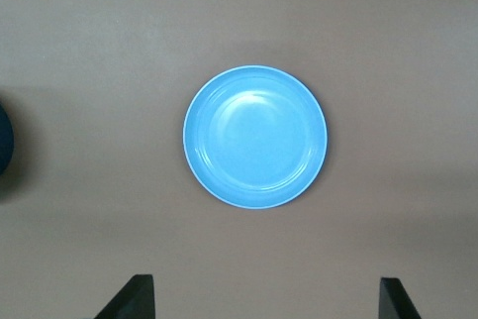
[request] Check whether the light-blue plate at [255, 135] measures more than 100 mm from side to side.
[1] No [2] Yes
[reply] [2]
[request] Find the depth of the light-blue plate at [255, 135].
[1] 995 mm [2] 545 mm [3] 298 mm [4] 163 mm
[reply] [2]
